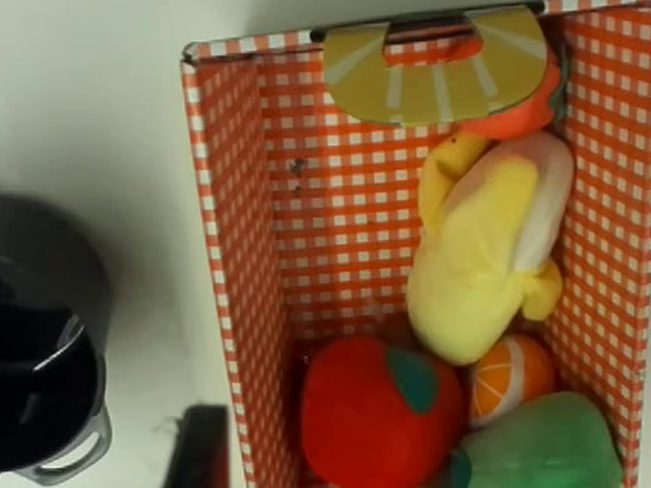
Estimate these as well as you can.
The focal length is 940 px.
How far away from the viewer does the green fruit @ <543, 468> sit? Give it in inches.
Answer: 16.3 inches
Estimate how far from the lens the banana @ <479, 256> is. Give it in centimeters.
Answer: 41.8 centimeters
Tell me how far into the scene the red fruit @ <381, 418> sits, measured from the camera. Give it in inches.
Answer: 17.1 inches
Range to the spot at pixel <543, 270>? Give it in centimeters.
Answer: 44.1 centimeters
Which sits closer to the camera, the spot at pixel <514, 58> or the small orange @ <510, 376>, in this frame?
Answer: the spot at pixel <514, 58>
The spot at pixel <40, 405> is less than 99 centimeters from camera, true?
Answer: yes
